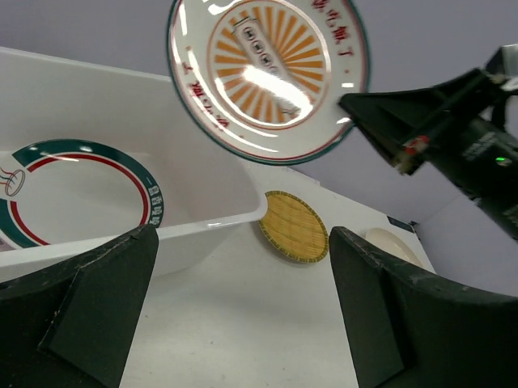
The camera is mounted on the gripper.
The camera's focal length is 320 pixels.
Operator question: is the cream plate @ x=263, y=69 to the gripper's left in this view? Yes or no?
=> No.
what depth is the cream plate @ x=263, y=69 at
(Unit: mm) No need to be exact.
=> 304
